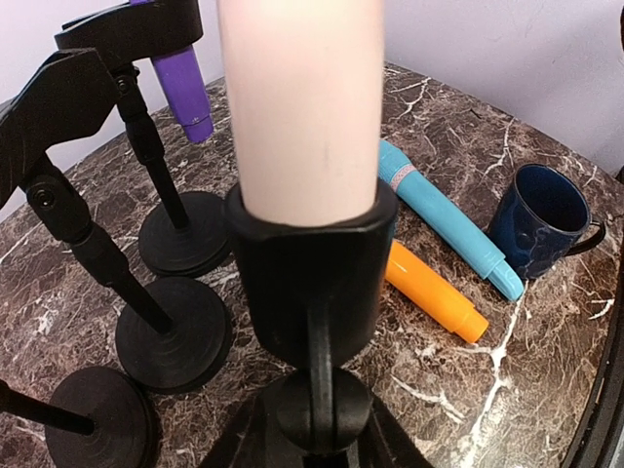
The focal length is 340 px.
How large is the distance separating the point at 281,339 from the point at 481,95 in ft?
2.224

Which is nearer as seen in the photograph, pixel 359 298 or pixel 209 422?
pixel 359 298

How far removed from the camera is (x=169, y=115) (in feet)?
1.634

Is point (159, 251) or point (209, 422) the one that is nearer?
point (209, 422)

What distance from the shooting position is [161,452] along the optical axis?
0.209 meters

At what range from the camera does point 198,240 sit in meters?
0.316

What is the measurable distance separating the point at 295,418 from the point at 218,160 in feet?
1.272

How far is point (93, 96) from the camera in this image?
0.345 feet

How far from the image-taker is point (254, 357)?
26.1cm

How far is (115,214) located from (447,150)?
43.5 cm

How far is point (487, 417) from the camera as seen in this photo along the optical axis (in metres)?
0.214

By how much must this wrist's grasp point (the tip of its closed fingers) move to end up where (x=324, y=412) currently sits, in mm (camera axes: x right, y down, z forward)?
(2, -16, -28)

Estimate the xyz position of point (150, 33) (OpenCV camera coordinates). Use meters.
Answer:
(-0.096, -0.127, 0.169)

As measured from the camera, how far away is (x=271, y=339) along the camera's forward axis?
8.3 centimetres

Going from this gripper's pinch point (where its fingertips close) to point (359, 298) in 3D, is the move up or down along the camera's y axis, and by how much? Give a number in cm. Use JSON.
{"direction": "up", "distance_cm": 4.0}

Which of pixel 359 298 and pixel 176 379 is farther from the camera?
pixel 176 379

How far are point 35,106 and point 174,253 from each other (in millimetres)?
226

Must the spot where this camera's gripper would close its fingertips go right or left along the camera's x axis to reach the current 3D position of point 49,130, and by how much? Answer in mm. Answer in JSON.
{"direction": "left", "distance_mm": 103}

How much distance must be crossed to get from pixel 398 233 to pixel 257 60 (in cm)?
29.9

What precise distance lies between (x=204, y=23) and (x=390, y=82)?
35.4 centimetres

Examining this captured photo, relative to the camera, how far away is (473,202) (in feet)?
1.166

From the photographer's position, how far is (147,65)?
47.7 centimetres

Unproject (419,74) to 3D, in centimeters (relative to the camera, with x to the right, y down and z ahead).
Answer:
(21.9, -30.4, 55.7)

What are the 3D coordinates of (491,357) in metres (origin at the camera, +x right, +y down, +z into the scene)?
(0.163, 0.106, 0.245)

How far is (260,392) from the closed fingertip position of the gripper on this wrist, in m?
0.167

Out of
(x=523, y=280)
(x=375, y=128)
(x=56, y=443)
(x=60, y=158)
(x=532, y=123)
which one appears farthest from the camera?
(x=532, y=123)

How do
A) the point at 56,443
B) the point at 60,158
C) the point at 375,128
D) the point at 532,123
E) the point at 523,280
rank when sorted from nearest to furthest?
the point at 375,128 < the point at 56,443 < the point at 523,280 < the point at 60,158 < the point at 532,123
